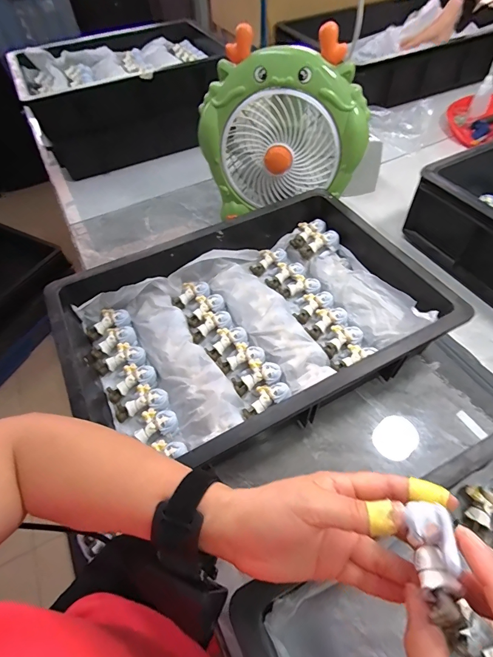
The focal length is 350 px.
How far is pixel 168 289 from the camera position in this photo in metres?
0.530

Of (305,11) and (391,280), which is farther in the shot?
(305,11)

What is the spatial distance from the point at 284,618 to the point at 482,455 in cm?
21.8

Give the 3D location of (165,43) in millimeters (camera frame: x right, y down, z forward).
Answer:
(-214, -752, 923)

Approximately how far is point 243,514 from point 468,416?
0.334 meters

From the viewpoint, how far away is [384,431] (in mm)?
418

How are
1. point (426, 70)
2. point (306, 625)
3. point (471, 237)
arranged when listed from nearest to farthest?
1. point (306, 625)
2. point (471, 237)
3. point (426, 70)

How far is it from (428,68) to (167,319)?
37.26 inches

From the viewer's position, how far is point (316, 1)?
1.046m

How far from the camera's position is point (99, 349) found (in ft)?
1.652

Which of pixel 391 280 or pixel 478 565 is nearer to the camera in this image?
pixel 478 565

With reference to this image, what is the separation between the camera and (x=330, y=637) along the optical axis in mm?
303

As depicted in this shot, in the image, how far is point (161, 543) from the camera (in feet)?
0.788

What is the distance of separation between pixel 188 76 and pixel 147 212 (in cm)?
31.8

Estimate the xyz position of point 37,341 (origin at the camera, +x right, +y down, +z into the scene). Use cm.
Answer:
(-132.1, 8.3, 221.7)

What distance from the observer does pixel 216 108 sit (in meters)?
0.511

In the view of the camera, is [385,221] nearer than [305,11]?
Yes

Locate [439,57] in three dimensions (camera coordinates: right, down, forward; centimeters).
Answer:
(48.7, -68.2, 88.1)

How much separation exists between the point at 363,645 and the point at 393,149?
2.837ft

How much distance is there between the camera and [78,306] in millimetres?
505

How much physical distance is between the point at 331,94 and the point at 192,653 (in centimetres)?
68.4

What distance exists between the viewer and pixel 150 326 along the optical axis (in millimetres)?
508

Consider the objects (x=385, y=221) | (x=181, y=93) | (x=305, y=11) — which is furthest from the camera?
(x=305, y=11)
